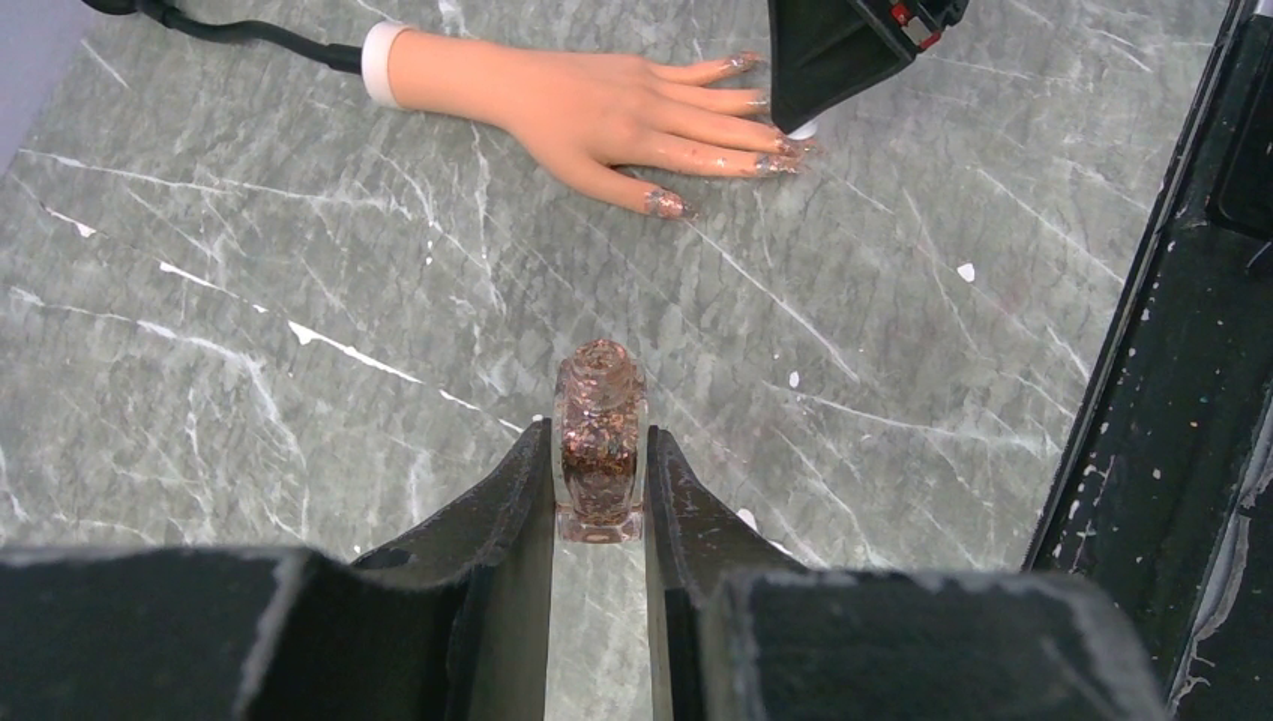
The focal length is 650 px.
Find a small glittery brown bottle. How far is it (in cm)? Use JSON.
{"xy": [598, 406], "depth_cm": 13.4}
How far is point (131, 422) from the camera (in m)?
0.41
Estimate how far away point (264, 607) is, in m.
0.04
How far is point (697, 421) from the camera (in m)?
0.35
